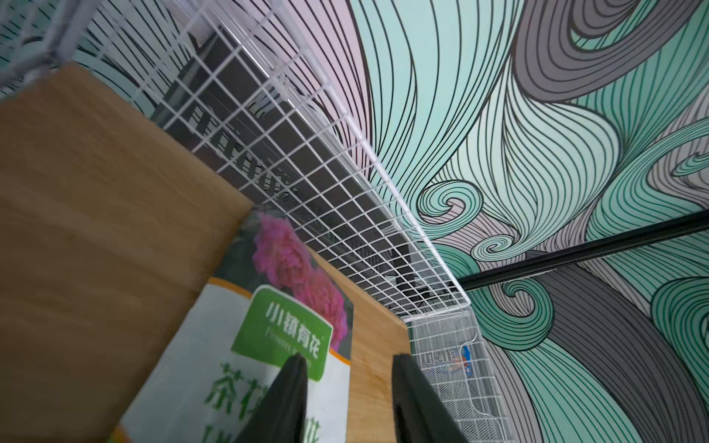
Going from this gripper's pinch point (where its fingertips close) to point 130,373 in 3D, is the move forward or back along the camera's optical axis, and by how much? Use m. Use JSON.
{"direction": "back", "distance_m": 0.023}

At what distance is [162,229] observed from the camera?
0.093m

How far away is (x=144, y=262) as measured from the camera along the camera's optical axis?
0.278 feet

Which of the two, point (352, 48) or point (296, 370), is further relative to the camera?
point (352, 48)

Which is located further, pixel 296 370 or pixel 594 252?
pixel 594 252

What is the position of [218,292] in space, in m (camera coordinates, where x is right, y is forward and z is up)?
(-0.050, 0.094, -0.024)

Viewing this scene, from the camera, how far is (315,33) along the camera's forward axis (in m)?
0.244

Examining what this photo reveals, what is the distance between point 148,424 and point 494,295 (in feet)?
2.494

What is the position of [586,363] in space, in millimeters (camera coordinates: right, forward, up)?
(504, 527, -273)

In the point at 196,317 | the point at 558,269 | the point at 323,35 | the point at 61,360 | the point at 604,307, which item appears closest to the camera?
the point at 61,360

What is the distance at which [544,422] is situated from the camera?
52.3cm

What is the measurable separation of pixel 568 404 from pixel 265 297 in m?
0.714

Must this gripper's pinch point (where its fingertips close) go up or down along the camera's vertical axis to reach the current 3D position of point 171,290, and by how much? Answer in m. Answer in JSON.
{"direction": "up", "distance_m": 0.029}

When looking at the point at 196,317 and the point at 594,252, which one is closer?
the point at 196,317

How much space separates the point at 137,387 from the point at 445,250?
58.8 cm

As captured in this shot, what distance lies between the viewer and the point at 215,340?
87 millimetres

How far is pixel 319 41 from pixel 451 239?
44.1 centimetres

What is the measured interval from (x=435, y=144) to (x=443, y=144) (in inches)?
0.45

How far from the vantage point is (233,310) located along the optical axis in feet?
0.314

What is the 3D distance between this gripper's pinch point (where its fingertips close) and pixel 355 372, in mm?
78

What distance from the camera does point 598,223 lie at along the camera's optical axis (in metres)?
0.529

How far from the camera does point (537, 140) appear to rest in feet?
1.158

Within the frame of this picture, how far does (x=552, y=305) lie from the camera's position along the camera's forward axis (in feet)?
1.956

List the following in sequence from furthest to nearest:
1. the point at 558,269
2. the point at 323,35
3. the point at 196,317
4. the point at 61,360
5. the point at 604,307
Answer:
the point at 558,269 → the point at 604,307 → the point at 323,35 → the point at 196,317 → the point at 61,360

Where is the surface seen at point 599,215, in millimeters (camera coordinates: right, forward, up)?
(512, 507, 21)

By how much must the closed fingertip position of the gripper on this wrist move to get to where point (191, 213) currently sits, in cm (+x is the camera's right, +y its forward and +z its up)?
(-6.7, 0.9, 5.6)

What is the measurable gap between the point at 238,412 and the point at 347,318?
8.8cm
